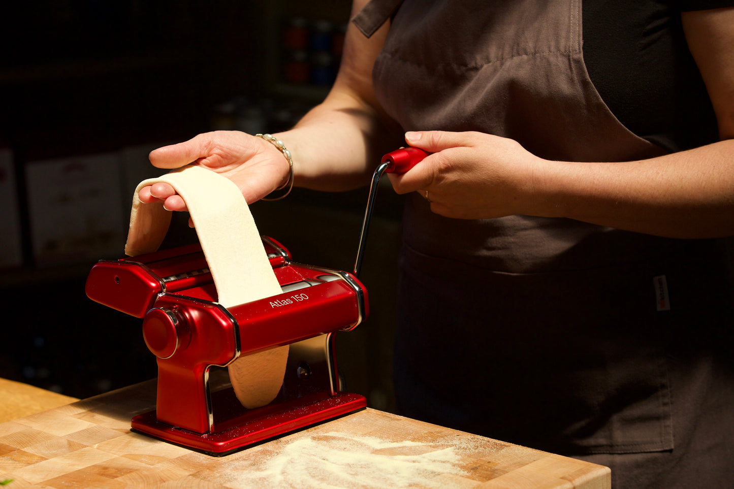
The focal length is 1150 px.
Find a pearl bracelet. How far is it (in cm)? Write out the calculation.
Location: (289, 164)
Edge pixels: (274, 136), (286, 195)
Span in pixels = √((286 - 274)² + (195 - 136)²) = 60 px
Physical span ≈ 6.1 cm
Distance = focal length · physical span / span in pixels = 1150 · 6.1 / 60 = 116.9 cm
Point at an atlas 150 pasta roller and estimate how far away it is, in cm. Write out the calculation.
Location: (238, 335)
Edge pixels: (159, 362), (364, 297)
Span in pixels = √((364 - 159)² + (362 - 297)²) = 215 px
Physical span ≈ 18.6 cm
Distance = focal length · physical span / span in pixels = 1150 · 18.6 / 215 = 99.5 cm
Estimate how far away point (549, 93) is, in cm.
104.5
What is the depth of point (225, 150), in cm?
109.6
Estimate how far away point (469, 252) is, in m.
1.147
